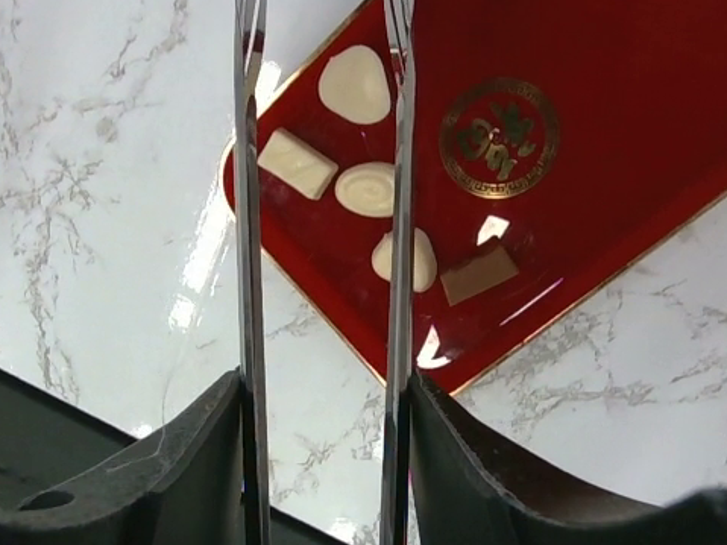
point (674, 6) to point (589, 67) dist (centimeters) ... 4.0
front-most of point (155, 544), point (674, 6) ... point (155, 544)
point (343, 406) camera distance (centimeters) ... 33.0
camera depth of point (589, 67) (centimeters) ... 27.6
